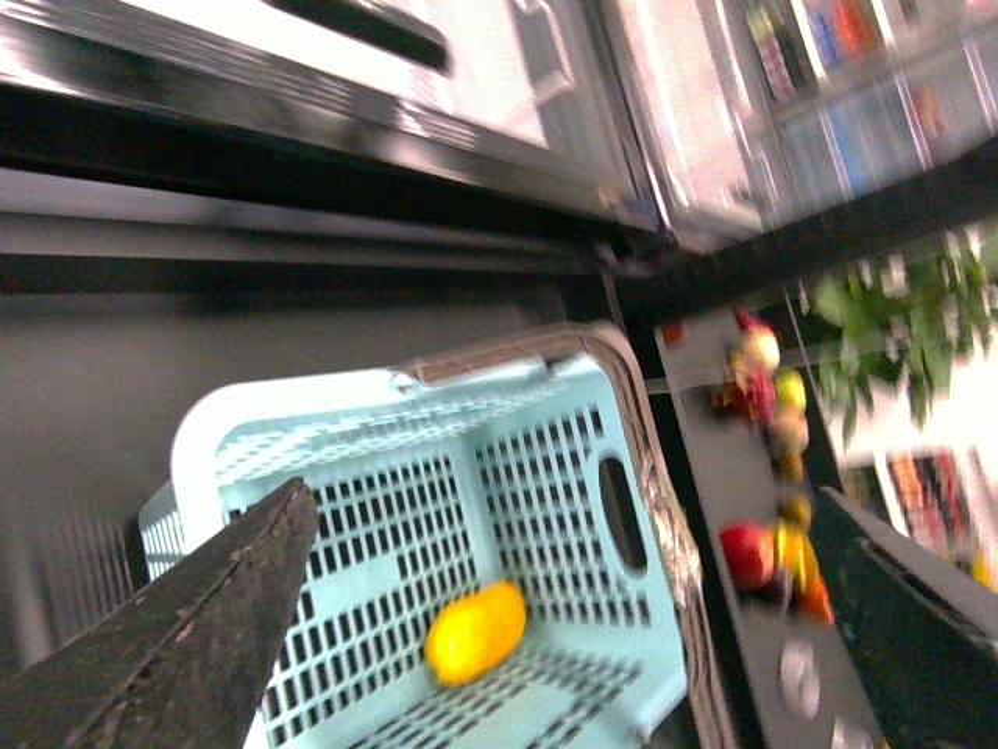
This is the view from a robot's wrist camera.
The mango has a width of 64 millimeters.
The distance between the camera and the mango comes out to 533 millimeters.
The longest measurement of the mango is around 104 millimeters.
